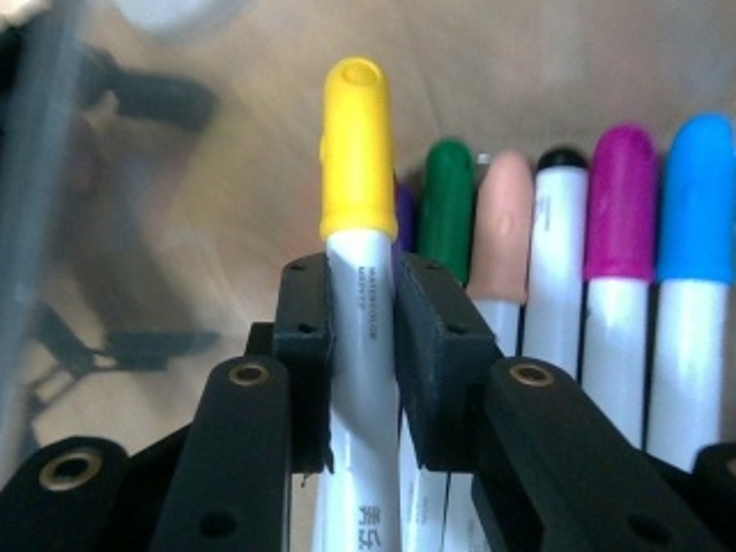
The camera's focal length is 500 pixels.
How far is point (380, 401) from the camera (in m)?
0.09
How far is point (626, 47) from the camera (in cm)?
16.5
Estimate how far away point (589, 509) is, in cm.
4.8
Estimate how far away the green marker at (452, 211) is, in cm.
16.0
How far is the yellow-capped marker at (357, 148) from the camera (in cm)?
13.2
